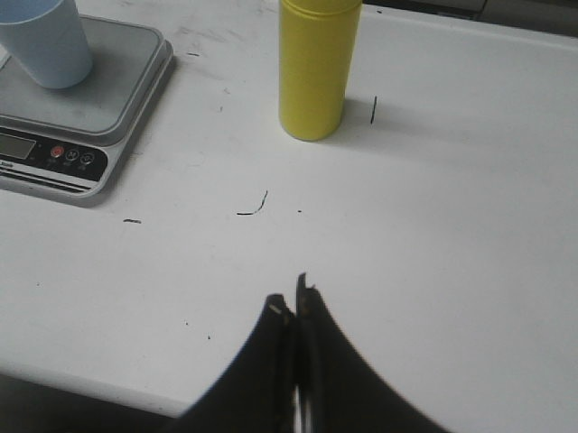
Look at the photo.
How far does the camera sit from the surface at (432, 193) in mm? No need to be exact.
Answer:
The camera is 416 millimetres from the surface at (432, 193).
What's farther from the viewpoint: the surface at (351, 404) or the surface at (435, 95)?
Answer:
The surface at (435, 95) is further away.
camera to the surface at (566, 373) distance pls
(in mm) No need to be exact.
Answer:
Its depth is about 334 millimetres.
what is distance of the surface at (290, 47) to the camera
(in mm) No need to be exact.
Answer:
That's 356 millimetres.
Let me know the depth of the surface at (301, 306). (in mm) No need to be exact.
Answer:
The depth is 106 millimetres.
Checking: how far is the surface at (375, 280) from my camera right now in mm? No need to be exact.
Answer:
Its depth is about 371 millimetres.
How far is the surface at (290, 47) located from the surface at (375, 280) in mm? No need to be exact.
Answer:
Looks like 202 millimetres.
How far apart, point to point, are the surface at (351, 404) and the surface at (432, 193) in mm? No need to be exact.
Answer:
Best guess: 374 millimetres.
